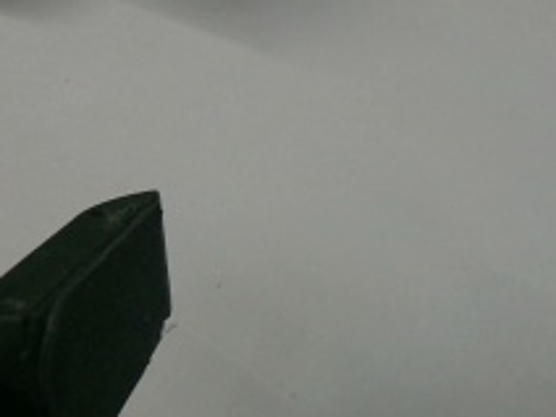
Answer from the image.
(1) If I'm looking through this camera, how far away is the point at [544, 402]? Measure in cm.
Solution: 14.4 centimeters.
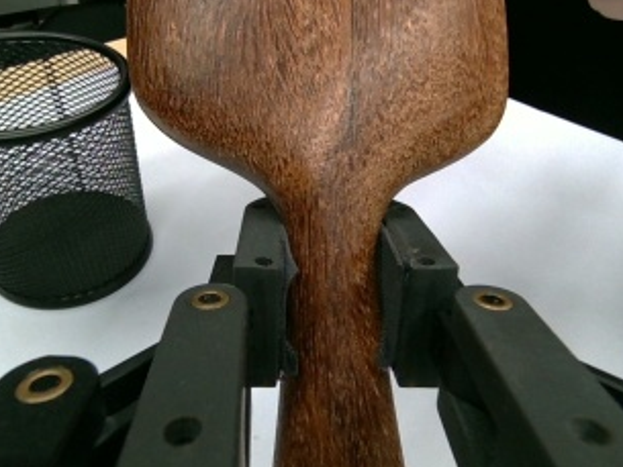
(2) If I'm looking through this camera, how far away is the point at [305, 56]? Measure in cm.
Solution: 9.3 centimeters.
